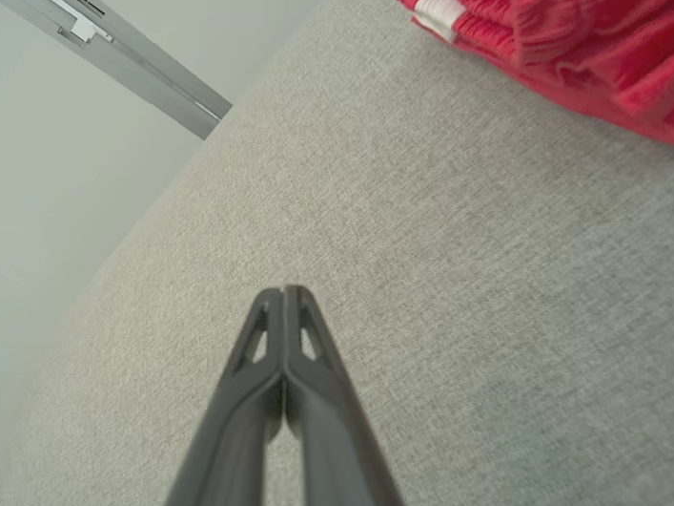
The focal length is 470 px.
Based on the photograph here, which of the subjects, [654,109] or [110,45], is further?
[110,45]

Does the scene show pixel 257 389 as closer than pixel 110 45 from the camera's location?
Yes

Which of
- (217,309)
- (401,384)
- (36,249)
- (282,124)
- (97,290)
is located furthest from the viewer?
(36,249)

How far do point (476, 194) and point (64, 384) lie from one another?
0.35 meters

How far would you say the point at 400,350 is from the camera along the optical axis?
0.542 ft

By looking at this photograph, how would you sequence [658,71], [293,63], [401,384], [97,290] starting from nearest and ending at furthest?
[658,71]
[401,384]
[293,63]
[97,290]

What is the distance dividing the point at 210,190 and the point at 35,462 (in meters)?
0.25

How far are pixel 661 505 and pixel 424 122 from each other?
5.90 inches

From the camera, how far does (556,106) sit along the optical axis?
0.17m

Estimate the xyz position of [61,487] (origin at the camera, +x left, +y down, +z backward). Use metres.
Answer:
(0.180, 0.155, -0.280)

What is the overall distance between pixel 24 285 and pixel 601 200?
924mm

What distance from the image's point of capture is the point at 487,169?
0.17 metres

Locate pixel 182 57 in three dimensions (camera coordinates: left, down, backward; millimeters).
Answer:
(220, -280, -651)

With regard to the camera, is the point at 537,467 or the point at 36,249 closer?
the point at 537,467

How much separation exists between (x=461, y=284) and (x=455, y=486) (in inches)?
2.41

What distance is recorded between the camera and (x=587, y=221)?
0.478ft

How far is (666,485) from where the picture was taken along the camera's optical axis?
11.2 cm

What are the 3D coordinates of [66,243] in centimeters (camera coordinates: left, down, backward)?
(47.4, -1.6, -76.5)

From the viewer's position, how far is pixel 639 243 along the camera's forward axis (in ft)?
0.44

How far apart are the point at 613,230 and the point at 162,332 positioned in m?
0.23

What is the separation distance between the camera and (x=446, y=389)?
15.1 centimetres

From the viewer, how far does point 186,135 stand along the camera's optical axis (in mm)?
715

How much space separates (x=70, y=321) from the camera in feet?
1.44
